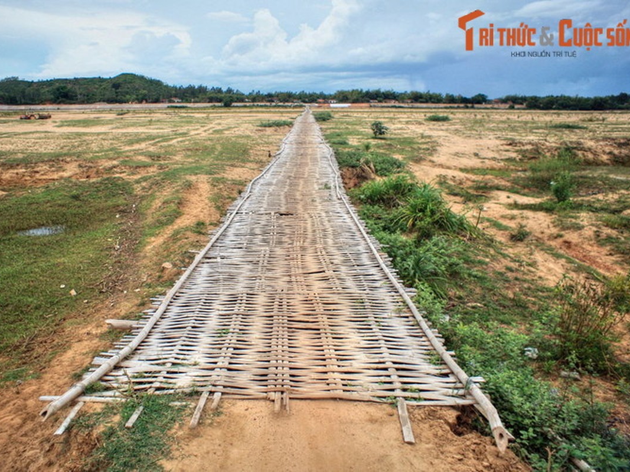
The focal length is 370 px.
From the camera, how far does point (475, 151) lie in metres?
21.0

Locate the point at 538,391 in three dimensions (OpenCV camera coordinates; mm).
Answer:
(2037, 1419, 3450)

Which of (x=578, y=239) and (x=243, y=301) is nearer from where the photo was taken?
(x=243, y=301)

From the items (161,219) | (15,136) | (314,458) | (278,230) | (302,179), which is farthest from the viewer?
(15,136)

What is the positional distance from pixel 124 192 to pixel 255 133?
47.9 feet

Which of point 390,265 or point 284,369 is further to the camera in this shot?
point 390,265

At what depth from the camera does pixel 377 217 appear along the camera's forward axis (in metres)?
9.49

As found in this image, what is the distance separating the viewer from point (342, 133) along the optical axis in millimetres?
25343

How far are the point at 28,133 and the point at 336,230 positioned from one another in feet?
85.8

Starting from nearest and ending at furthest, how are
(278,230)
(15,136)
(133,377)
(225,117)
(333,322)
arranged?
(133,377) → (333,322) → (278,230) → (15,136) → (225,117)

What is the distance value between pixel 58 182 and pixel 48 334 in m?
9.56

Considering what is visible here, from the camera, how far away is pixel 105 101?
2724 inches

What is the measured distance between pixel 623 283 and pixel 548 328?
1997 millimetres

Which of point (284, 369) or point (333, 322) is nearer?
point (284, 369)

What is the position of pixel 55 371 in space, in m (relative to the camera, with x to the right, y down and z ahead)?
(-2.96, 1.55, 4.10)

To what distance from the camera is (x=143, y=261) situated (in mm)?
6985

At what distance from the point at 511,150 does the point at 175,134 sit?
800 inches

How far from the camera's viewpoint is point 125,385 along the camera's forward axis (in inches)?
133

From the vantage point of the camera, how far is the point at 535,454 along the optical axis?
2819mm

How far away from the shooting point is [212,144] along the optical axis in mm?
18972

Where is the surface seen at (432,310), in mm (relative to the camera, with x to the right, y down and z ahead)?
(1505, 960, 4807)

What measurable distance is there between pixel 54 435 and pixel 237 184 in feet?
30.5

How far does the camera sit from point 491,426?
9.87ft
